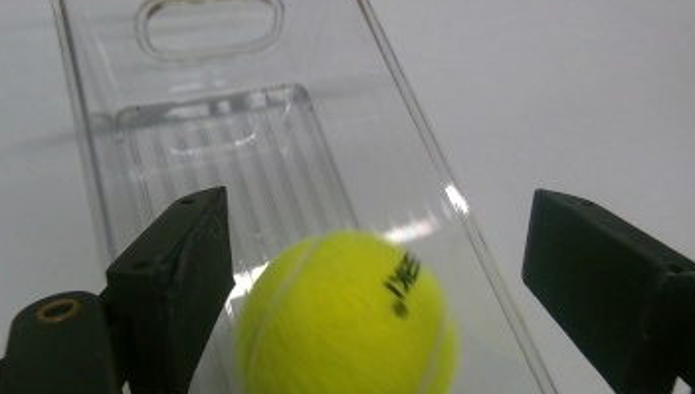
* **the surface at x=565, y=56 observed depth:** 29.3 centimetres
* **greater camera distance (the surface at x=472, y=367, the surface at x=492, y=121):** the surface at x=492, y=121
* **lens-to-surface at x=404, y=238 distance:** 21.0 centimetres
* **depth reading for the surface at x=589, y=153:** 26.2 centimetres
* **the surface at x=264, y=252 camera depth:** 19.2 centimetres
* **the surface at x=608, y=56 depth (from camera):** 30.5 centimetres
